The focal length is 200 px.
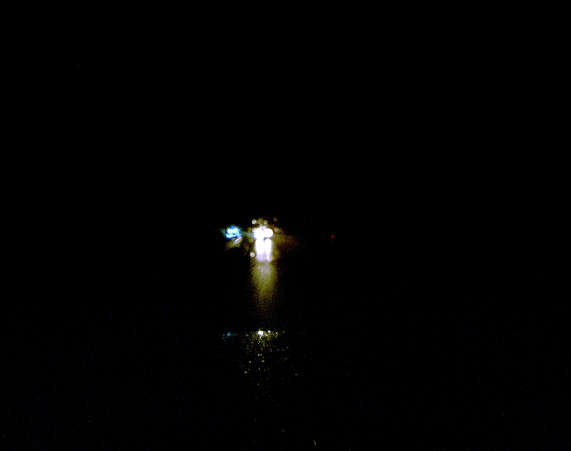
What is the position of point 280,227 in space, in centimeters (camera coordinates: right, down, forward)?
(-130, -13, 4345)

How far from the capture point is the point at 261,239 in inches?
1100

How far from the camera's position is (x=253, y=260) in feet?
33.6

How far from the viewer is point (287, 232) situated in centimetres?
4380

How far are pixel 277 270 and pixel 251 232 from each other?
45512 mm

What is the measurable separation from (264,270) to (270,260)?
83.0 inches

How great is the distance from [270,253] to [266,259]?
212cm

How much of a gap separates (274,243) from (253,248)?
4.23 meters

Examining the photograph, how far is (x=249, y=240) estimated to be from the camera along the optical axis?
25.6m

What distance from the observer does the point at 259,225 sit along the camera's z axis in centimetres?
5970

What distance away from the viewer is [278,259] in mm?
10159

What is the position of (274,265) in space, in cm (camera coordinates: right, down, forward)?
(-53, 164, 882)

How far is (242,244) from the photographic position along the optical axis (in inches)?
700

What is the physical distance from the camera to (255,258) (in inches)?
430

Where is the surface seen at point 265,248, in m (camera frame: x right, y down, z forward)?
(-1.61, 1.62, 15.31)

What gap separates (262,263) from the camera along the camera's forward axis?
915cm
